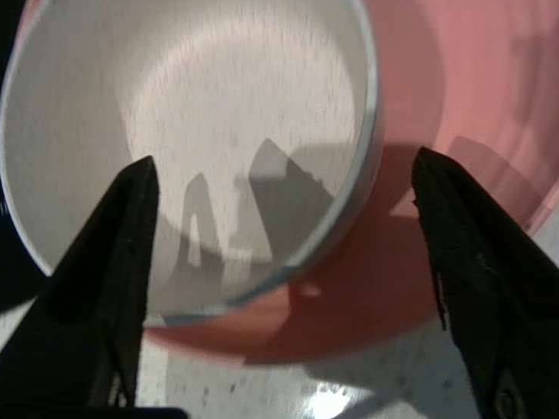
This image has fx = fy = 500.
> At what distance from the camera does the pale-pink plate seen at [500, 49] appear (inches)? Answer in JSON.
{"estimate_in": 6.5}
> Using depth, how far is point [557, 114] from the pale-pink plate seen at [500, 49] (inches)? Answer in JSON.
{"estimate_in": 1.1}
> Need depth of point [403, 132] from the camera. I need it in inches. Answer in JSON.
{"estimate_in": 6.9}
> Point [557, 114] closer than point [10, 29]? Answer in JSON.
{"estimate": true}
